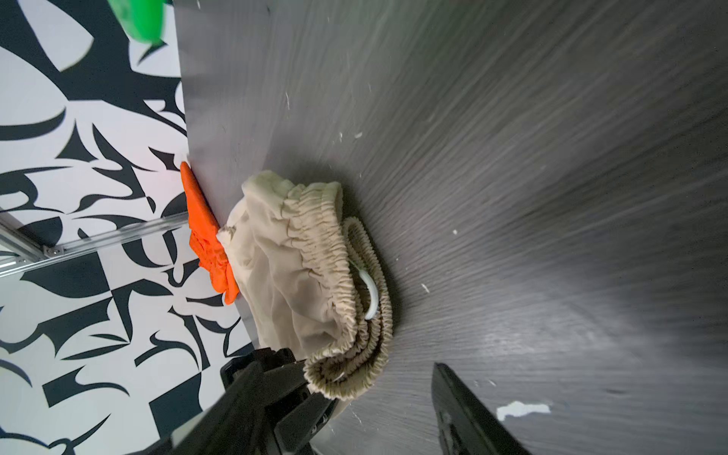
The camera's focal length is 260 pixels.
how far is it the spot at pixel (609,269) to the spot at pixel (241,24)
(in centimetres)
30.1
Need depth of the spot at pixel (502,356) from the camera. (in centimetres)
12.7
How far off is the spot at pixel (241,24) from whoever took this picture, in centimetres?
23.2
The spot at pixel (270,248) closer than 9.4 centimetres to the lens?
No.
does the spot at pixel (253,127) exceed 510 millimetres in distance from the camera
No.
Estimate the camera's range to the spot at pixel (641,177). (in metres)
0.074
